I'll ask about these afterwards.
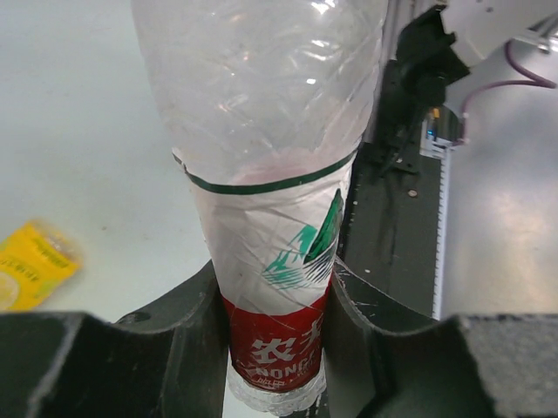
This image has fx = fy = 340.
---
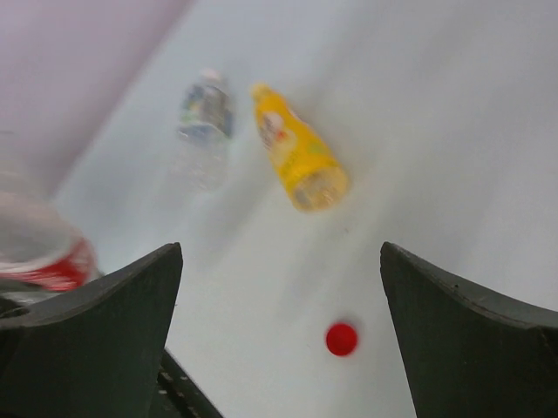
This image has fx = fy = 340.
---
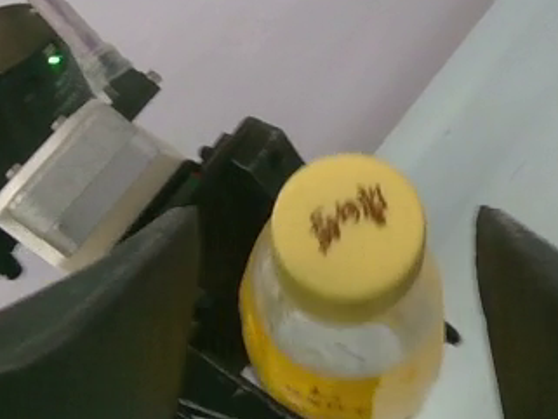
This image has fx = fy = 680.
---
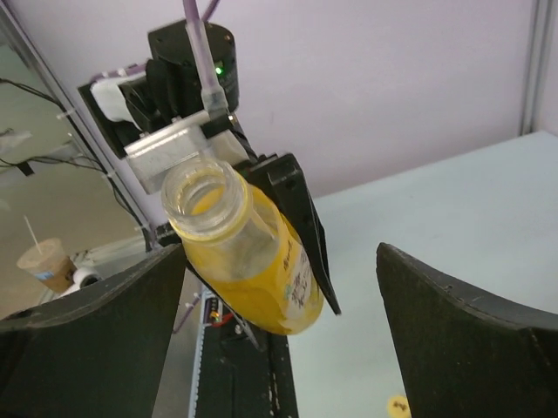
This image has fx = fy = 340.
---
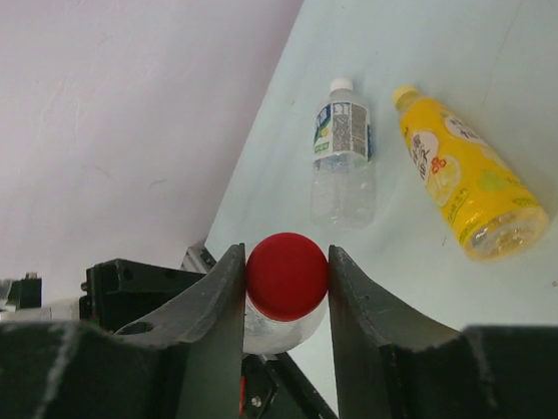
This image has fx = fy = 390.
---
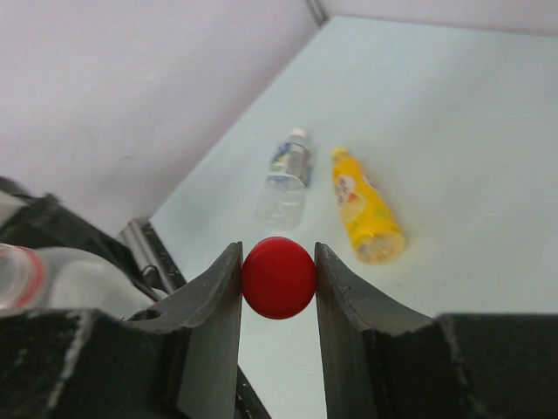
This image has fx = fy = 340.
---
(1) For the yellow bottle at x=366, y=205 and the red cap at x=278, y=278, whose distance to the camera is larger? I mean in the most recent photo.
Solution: yellow bottle
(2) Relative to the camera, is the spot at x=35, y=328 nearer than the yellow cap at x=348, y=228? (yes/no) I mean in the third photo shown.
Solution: yes
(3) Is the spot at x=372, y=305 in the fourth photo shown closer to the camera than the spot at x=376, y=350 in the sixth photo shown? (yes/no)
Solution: no
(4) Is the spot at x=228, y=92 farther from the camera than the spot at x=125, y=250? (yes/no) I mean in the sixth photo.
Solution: yes
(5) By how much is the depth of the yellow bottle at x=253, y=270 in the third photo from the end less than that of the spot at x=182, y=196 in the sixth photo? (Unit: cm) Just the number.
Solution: 67.1
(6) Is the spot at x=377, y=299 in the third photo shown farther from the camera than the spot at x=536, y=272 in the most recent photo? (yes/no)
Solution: no
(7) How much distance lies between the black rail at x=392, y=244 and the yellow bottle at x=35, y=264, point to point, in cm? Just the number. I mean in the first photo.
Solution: 38.8
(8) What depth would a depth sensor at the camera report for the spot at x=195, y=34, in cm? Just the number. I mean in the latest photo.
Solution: 76.4
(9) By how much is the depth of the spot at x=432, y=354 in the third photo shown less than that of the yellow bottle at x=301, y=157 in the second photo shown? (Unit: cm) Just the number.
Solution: 19.8
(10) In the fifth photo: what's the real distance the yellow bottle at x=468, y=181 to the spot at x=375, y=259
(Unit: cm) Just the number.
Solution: 16.9
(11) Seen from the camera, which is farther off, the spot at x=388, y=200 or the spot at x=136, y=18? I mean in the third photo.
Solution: spot at x=136, y=18
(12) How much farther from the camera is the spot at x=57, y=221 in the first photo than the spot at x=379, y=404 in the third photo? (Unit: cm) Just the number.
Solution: 20.6
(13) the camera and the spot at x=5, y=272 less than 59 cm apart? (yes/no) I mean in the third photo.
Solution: yes
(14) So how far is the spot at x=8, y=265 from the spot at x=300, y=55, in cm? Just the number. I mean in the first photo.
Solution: 35.5
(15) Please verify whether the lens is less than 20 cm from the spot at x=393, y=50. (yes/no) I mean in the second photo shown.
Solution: no
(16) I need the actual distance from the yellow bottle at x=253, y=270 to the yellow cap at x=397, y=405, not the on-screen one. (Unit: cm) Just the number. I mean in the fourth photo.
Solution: 38.6
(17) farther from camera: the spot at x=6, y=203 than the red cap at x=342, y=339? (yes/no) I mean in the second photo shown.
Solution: no
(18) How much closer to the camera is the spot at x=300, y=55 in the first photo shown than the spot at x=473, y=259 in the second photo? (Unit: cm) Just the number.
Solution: 25.6
